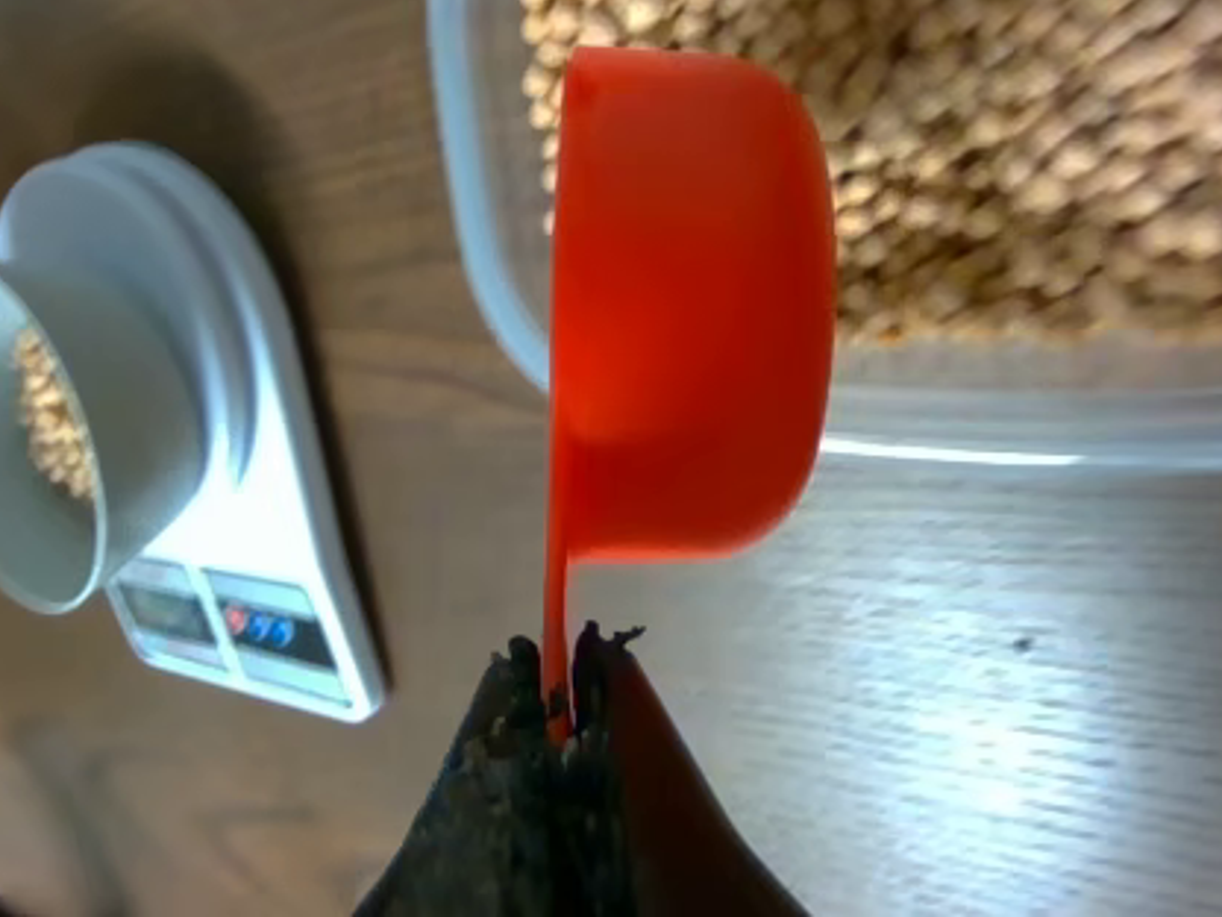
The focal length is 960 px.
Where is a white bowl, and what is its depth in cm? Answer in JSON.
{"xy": [51, 545], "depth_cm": 34.6}
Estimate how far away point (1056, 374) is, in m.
0.151
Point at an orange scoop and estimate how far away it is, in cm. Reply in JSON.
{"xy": [697, 245], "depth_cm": 9.4}
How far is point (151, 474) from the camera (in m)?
0.293
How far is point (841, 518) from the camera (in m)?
0.238
